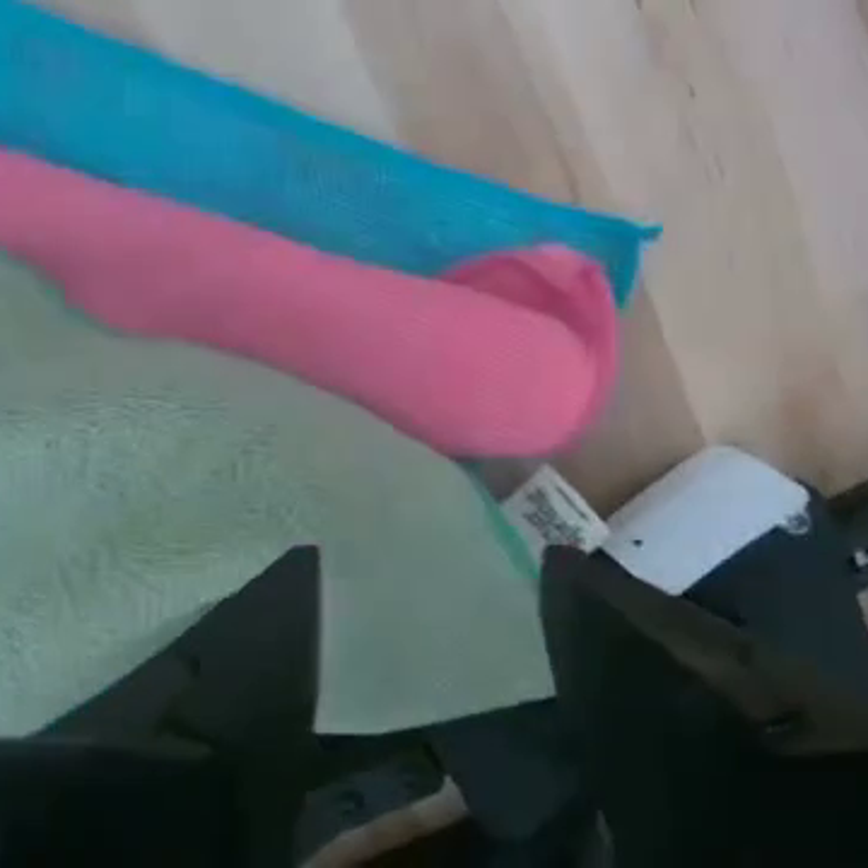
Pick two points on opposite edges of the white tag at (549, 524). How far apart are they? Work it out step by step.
Physical size: about 1.7 cm
Edge pixels: (529, 543), (579, 498)
Apparent size = sqrt((579 - 529)^2 + (543 - 498)^2) = 67 px
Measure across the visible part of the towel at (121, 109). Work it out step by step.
Physical size: about 3.2 cm
Edge pixels: (100, 177), (141, 51)
Apparent size = sqrt((141 - 100)^2 + (177 - 51)^2) = 133 px
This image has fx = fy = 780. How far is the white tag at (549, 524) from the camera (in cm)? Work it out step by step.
Distance = focal length * physical size / apparent size = 780 * 1.7 / 67 = 19.8 cm
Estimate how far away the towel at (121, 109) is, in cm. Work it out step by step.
Distance = focal length * physical size / apparent size = 780 * 3.2 / 133 = 18.8 cm
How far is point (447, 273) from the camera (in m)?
0.202
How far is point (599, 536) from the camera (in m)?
0.199
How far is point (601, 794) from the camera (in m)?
0.086
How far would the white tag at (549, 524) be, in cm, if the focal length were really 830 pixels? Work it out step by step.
Distance = focal length * physical size / apparent size = 830 * 1.7 / 67 = 21.1 cm
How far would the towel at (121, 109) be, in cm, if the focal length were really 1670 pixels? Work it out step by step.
Distance = focal length * physical size / apparent size = 1670 * 3.2 / 133 = 40.2 cm
